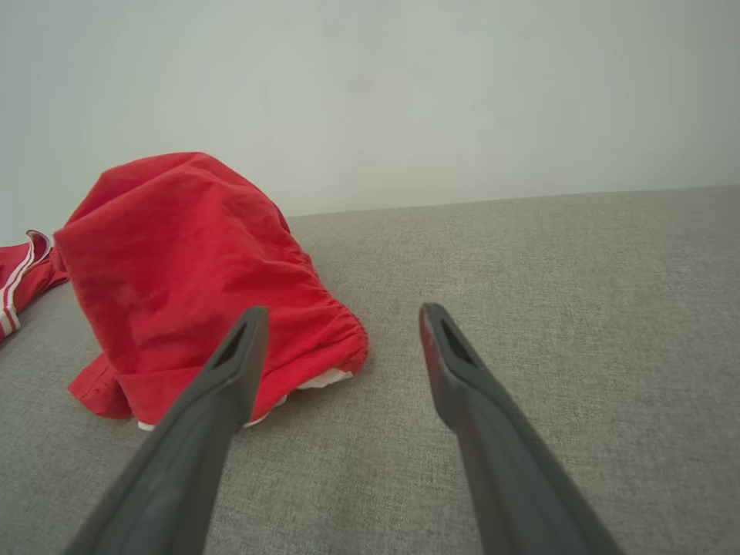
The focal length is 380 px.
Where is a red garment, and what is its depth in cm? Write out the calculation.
Position in the image: (181, 249)
Edge pixels: (79, 299), (318, 277)
Size in the image = √((318 - 79)² + (299 - 277)²) = 240 px
Actual size ≈ 11.9 cm
Distance = focal length × actual size / size in the image = 380 × 11.9 / 240 = 18.8 cm
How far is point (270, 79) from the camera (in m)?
0.522
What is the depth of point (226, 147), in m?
0.601
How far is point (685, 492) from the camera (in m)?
0.135
